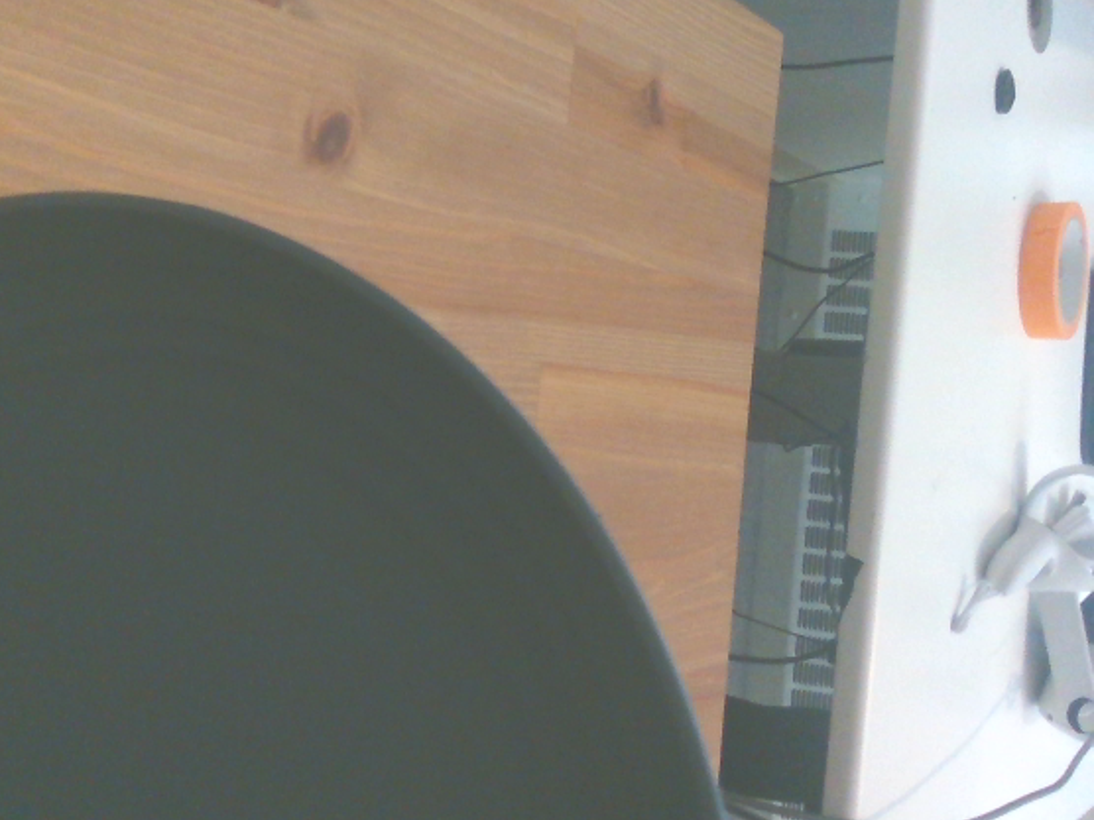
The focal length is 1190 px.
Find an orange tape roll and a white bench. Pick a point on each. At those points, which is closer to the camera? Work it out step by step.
Orange tape roll: at (1055, 270), depth ≈ 87.8 cm
White bench: at (957, 380), depth ≈ 79.0 cm
Compare the depths: 79.0 < 87.8
Closer: white bench
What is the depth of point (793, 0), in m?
1.298
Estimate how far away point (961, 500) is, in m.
0.811
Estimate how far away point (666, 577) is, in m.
0.552
